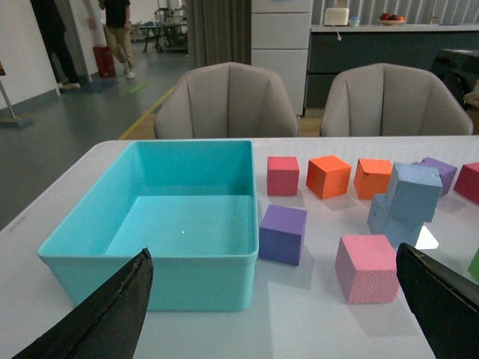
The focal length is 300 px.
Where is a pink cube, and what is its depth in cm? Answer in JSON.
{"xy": [365, 267], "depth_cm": 34.5}
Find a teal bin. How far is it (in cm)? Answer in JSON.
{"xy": [198, 284], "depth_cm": 33.4}
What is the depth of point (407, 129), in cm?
102.7
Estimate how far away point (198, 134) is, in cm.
106.6
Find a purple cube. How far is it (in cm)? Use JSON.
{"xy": [282, 234], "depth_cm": 40.7}
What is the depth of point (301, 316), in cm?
36.4
